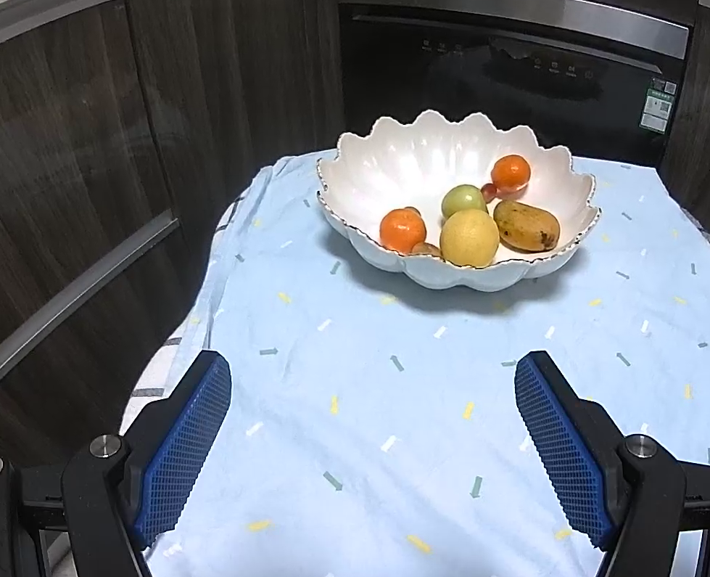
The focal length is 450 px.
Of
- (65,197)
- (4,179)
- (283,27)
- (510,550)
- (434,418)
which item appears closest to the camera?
(510,550)

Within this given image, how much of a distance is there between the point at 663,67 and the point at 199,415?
0.693m

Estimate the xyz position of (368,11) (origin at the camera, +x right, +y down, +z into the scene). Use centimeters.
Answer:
(2.0, -46.9, 65.4)

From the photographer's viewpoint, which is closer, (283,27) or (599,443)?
(599,443)

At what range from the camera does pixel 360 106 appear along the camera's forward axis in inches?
31.27

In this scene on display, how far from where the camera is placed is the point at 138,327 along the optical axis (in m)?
0.615

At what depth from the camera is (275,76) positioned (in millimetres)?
681

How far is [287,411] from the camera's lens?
0.313 m

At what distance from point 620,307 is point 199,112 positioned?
582 millimetres

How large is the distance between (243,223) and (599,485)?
0.443 meters

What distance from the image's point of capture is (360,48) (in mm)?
710

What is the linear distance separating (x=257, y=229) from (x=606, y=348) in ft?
1.180

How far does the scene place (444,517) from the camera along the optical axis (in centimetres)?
25.1

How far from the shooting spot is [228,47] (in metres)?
0.564

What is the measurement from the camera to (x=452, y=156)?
1.693 feet

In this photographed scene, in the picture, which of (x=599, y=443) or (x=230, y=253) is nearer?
(x=599, y=443)

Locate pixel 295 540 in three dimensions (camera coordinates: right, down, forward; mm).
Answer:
(-38, 157, 244)

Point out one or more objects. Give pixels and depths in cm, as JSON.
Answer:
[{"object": "fruits", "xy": [469, 217], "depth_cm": 38.1}, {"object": "white bowl", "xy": [378, 181], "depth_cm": 49.2}]
